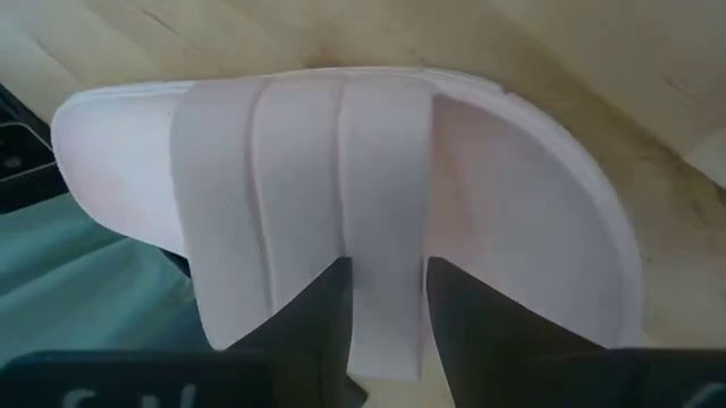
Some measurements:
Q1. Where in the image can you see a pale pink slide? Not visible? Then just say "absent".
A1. (342, 215)

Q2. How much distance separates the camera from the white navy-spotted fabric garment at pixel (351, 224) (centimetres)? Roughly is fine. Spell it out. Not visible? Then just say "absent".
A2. absent

